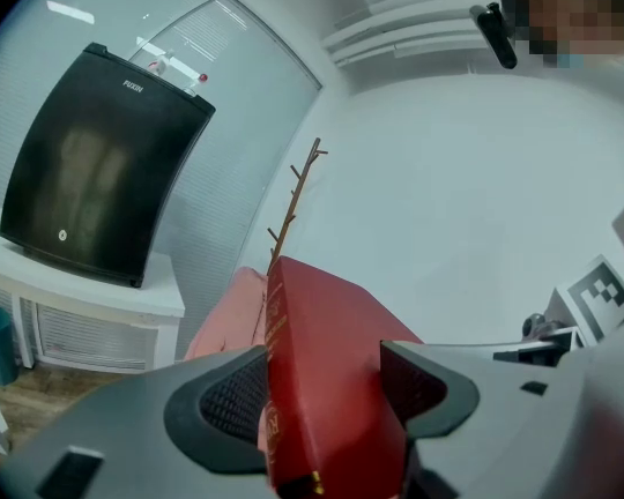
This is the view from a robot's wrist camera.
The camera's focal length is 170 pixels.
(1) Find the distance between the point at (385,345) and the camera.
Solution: 8 cm
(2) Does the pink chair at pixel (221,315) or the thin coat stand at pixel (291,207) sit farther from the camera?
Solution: the thin coat stand
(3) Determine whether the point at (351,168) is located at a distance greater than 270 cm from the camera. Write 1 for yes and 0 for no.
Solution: 0
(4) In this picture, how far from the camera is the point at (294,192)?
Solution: 106 cm
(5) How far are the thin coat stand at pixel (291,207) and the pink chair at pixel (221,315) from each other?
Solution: 68 cm
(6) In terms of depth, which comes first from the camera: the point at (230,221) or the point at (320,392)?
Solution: the point at (320,392)
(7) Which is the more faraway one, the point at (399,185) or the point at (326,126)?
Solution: the point at (326,126)
